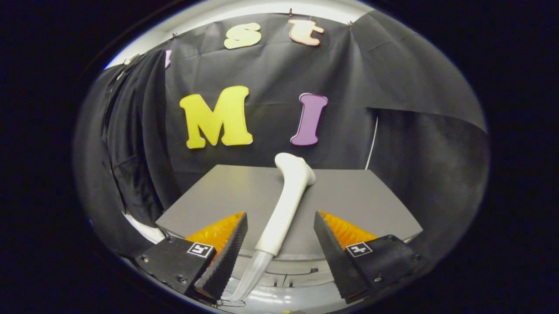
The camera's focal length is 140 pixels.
Is the distance from the camera to point column 251, row 94 smaller than the distance from the camera to point column 210, row 184? Reply YES or NO.
NO
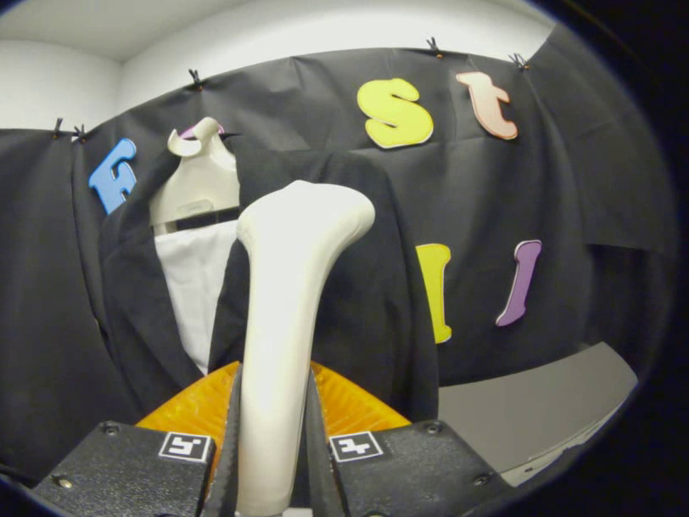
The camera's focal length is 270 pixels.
Is the distance from the camera to point column 117, row 132 smaller than the distance from the camera to point column 272, row 265? Reply YES or NO.
NO
